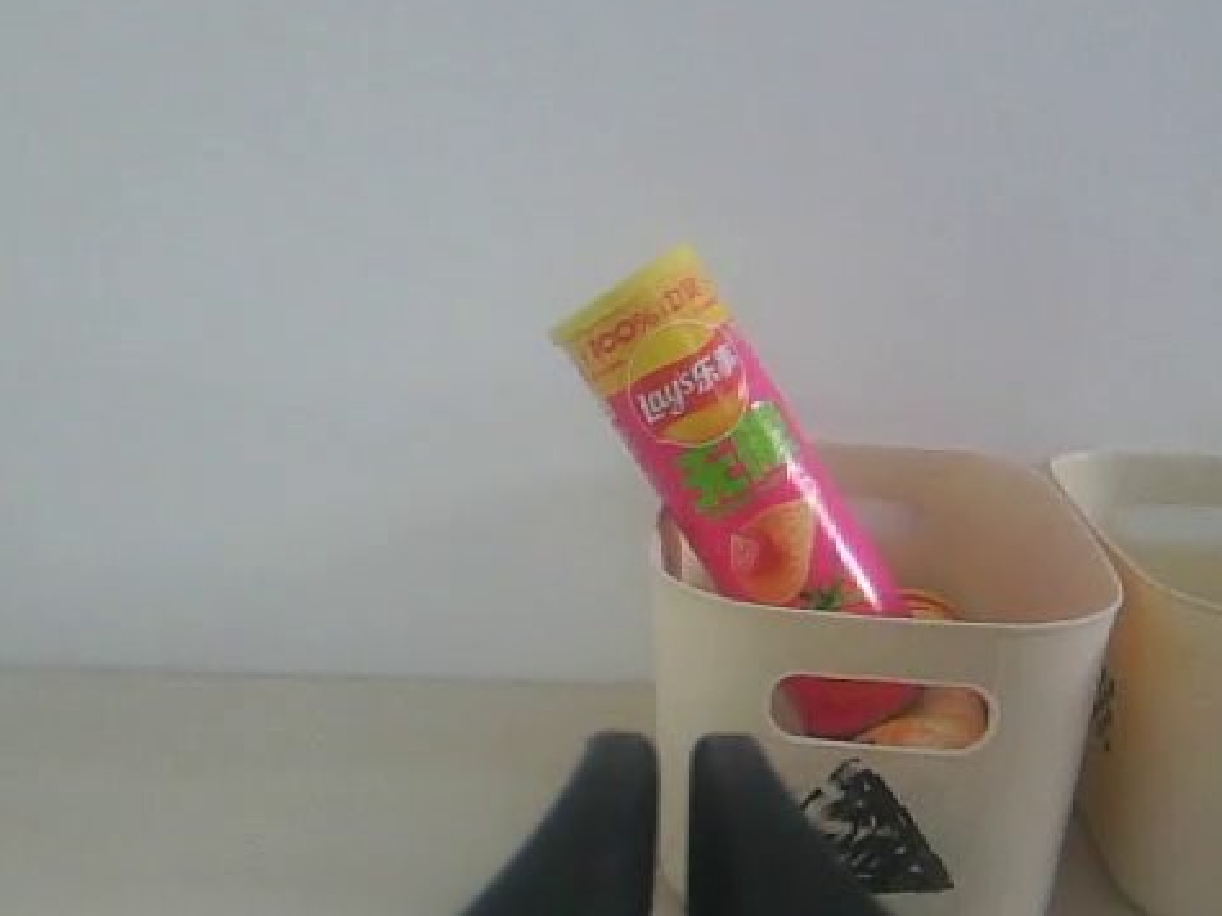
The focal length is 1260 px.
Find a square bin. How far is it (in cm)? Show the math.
Pixel: (950, 832)
Endpoints: (657, 633), (1083, 733)
Size in the image = √((1083 - 657)² + (733 - 633)²) = 438 px
Physical size ≈ 15.8 cm
Distance from the camera = focal length · physical size / size in the image = 1260 · 15.8 / 438 = 45.5 cm
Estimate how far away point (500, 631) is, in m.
0.69
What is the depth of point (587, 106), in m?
0.61
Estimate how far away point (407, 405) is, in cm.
65.1
